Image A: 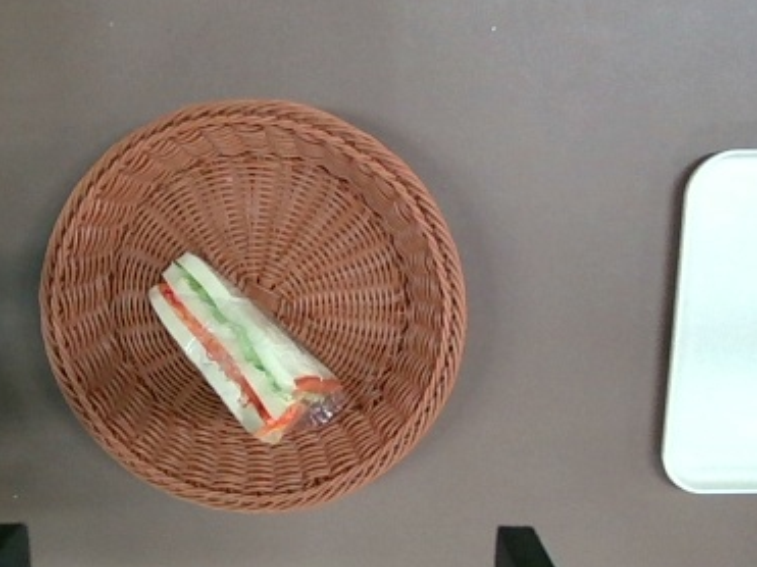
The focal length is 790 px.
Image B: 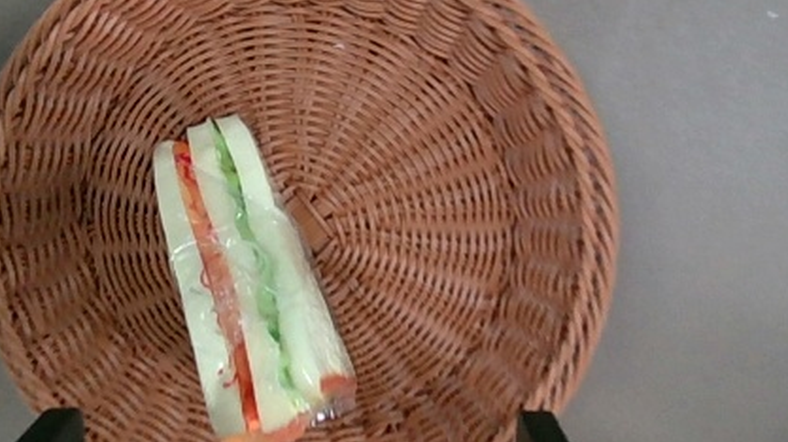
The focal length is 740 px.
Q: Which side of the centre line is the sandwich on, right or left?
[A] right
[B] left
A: [B]
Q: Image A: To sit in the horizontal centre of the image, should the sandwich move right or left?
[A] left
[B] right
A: [B]
